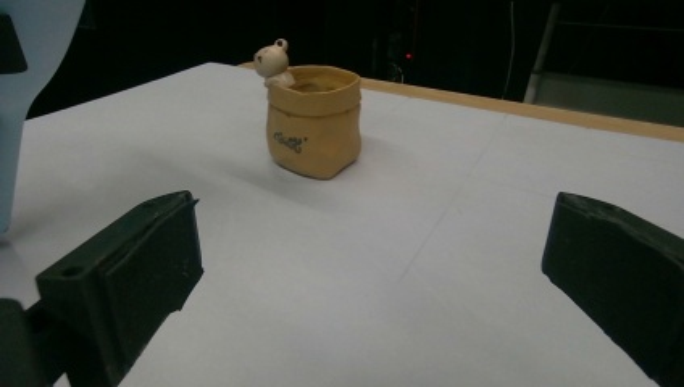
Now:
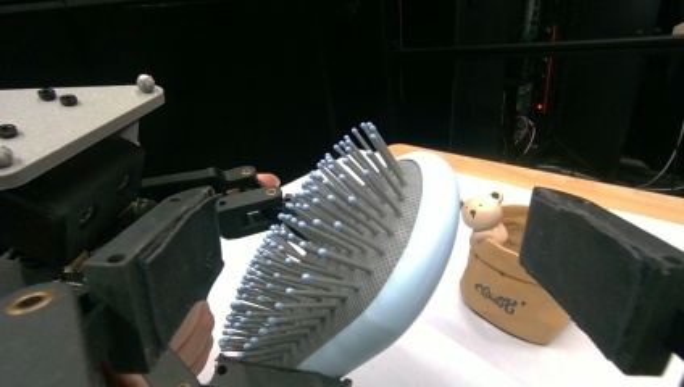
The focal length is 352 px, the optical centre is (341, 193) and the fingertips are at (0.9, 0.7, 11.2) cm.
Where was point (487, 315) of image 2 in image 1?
[286, 162]
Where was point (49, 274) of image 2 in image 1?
out of view
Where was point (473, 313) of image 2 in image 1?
[278, 166]
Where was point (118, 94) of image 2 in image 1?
out of view
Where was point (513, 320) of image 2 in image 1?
[302, 159]
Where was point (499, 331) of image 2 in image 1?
[296, 175]
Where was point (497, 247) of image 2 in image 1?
[282, 89]
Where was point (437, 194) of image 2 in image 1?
out of view
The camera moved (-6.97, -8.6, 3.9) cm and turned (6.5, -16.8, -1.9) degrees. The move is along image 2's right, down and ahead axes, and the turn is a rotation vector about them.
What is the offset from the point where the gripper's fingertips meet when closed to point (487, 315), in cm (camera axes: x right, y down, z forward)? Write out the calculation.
In image 1: (286, 162)
Lens distortion: small
Corrected for the turn = (286, 162) rotated by (-6.5, 16.8, 1.9) degrees = (390, 202)
Disparity in y = 202 − 315 = -113 px
Pixels from centre = 202 − 193 = 9 px
Depth = (focal length × move down − pixels from centre × move ahead) ÷ disparity = (352 × (-8.6) − 9 × 3.9) ÷ (-113) = (-3027.2 − 35.1) ÷ (-113) = -3062.3 ÷ (-113) = 27.1 cm
Right of the camera = (x − centre x) × depth ÷ focal length = (487 − 341) × 27.1 ÷ 352 = 11.2 cm
Down from the camera = (y − centre y) × depth ÷ focal length = (315 − 193) × 27.1 ÷ 352 = 9.4 cm
Offset = (right, down, depth) − fingertips = (11.2, 9.4, 27.1) − (0.9, 0.7, 11.2) = (10.3, 8.7, 15.9) cm
If I closed now, would that point be between the fingertips? no
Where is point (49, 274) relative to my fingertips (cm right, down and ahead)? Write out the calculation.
In image 1: out of view, so can't triangulate
Depth ≈ 9.9 cm
Right of the camera = (x − centre x) × depth ÷ focal length = (49 − 341) × 9.9 ÷ 352 = -8.2 cm
Down from the camera = (y − centre y) × depth ÷ focal length = (274 − 193) × 9.9 ÷ 352 = 2.3 cm
Offset = (right, down, depth) − fingertips = (-8.2, 2.3, 9.9) − (0.9, 0.7, 11.2) = (-9.1, 1.6, -1.3) cm
If I closed now, would that point be between the fingertips? no
